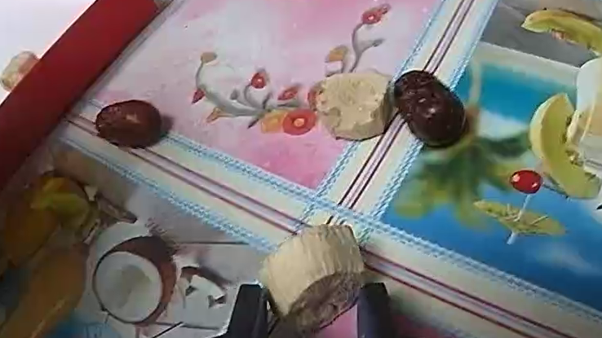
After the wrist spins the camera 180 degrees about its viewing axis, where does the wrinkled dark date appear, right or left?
left

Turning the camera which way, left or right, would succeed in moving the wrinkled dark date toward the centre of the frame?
right

